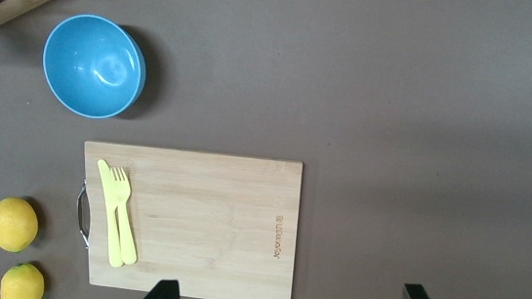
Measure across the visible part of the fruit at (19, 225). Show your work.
Physical size ≈ 8.0 cm
Opposite edges: (19, 198), (19, 251)
Apparent size = 251 - 198 = 53 px
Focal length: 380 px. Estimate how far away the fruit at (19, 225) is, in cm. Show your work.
Depth = focal length × physical size / apparent size = 380 × 8.0 / 53 = 57.4 cm
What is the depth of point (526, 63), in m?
0.525
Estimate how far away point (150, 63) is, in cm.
54.9
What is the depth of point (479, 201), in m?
0.565
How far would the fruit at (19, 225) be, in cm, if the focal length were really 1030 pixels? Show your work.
Depth = focal length × physical size / apparent size = 1030 × 8.0 / 53 = 155.5 cm
